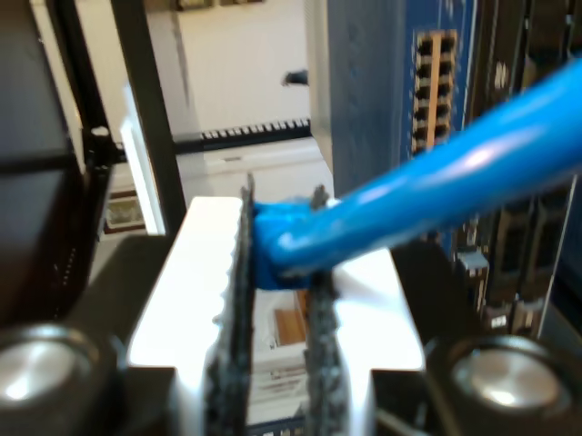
Q1. Determine whether the surface at (x=374, y=15) or the surface at (x=245, y=57) is closer to the camera.
A1. The surface at (x=374, y=15).

Q2. What's the distance to the surface at (x=41, y=170) from the camera position?
A2. About 74.1 cm.

Q3. I'm wondering how far the surface at (x=54, y=91) is from the surface at (x=41, y=170).
A3. About 17.5 cm.

Q4. In terms of distance to the camera, which is greater: the surface at (x=100, y=322) or the surface at (x=54, y=91)?
A4. The surface at (x=54, y=91).

Q5. Say which is nearer to the lens: the surface at (x=548, y=257) or the surface at (x=55, y=132).
A5. The surface at (x=548, y=257).

